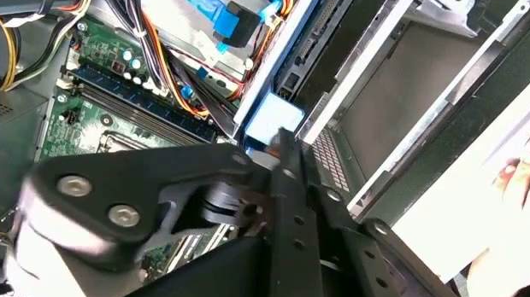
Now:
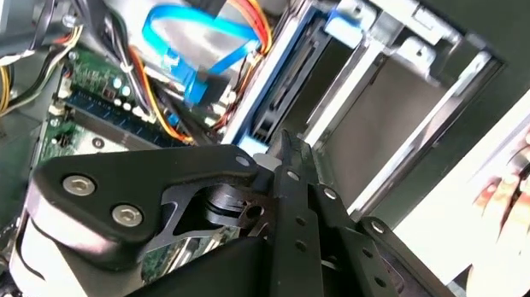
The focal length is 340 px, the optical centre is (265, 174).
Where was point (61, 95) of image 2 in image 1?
[69, 67]
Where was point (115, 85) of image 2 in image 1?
[125, 58]
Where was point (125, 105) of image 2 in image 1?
[135, 79]
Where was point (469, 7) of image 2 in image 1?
out of view
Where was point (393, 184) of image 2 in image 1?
[427, 142]
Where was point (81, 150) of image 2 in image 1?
[89, 128]
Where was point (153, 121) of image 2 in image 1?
[165, 94]
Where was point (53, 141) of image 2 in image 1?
[60, 117]
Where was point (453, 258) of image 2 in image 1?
[467, 243]
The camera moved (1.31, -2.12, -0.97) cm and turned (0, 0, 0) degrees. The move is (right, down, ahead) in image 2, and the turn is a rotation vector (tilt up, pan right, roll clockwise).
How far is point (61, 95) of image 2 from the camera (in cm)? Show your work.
In image 1: (69, 67)
Lens distortion: small
Corrected for the turn = (69, 67) rotated by (0, 0, 0) degrees = (69, 67)
Shift in y = 67 - 95 = -28 px
Pixels from centre = 67 - 174 = -107 px
Depth = (focal length × move down - pixels from centre × move ahead) / shift = (340 × (-2.12) - (-107) × (-0.97)) / (-28) = (-720.8 - 103.79) / (-28) = -824.59 / (-28) = 29.4 cm
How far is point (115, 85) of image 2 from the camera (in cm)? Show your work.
In image 1: (125, 58)
Lens distortion: small
Corrected for the turn = (125, 58) rotated by (0, 0, 0) degrees = (125, 58)
Shift in y = 58 - 85 = -27 px
Pixels from centre = 58 - 174 = -116 px
Depth = (focal length × move down - pixels from centre × move ahead) / shift = (340 × (-2.12) - (-116) × (-0.97)) / (-27) = (-720.8 - 112.52) / (-27) = -833.32 / (-27) = 30.9 cm
